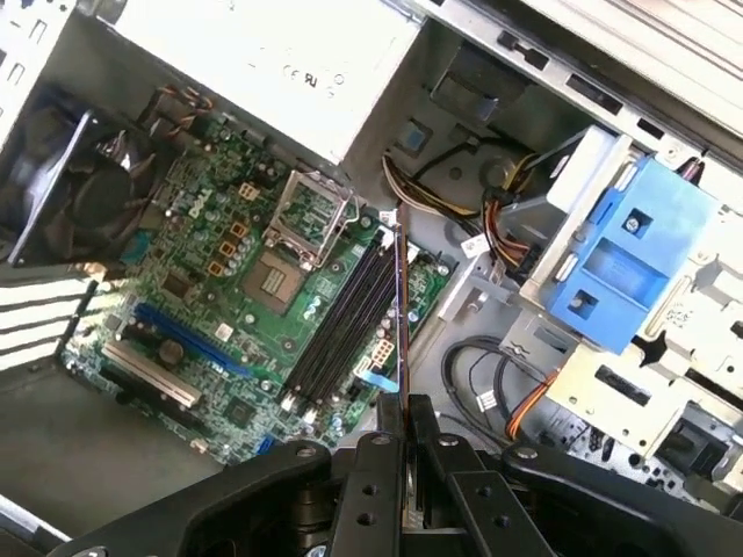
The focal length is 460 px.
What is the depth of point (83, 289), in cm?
37.4
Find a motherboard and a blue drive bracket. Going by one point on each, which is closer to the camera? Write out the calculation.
Motherboard: pixel (244, 327), depth ≈ 37.8 cm
Blue drive bracket: pixel (643, 229), depth ≈ 20.8 cm
Compare the depths: 20.8 < 37.8
Closer: blue drive bracket
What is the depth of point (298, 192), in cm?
36.4
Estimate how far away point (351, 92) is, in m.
0.217
